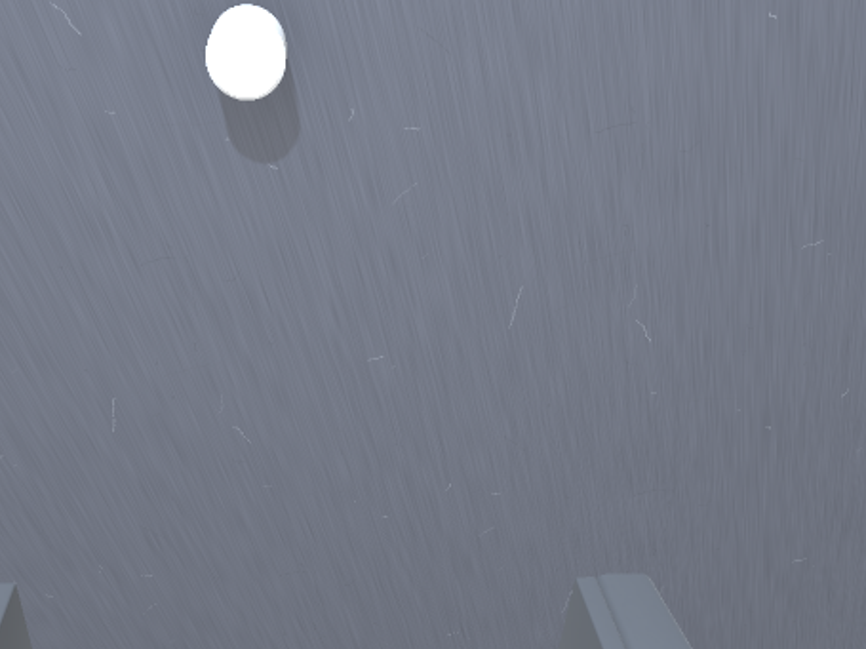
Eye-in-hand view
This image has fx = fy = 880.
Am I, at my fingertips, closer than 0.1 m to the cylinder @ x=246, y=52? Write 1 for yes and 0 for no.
0
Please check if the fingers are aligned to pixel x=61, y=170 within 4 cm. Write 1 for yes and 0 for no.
0
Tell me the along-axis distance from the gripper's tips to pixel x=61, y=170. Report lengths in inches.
10.6 in
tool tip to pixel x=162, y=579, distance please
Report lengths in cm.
37.7 cm
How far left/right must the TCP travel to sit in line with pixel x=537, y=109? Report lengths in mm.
92 mm to the right
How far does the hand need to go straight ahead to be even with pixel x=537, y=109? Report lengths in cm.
26.8 cm
